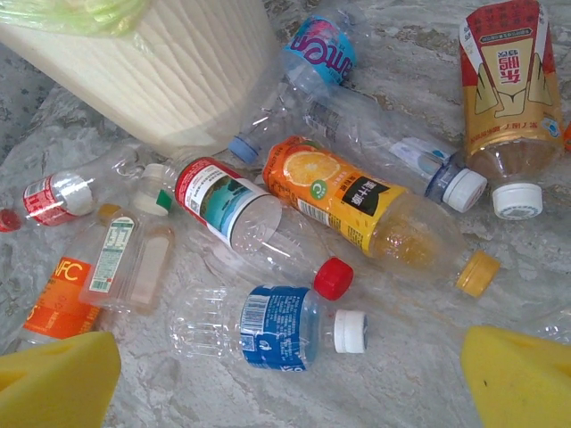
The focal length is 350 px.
If this photo were flipped left to right, would the white cap seen at (518, 201) appear to the right or left of the orange juice bottle seen at (399, 227)? -> Left.
Suppose the robot picks up the white cap seen at (518, 201), then the orange juice bottle seen at (399, 227). Which way does its hand move between the picks, left or right? -> Left.
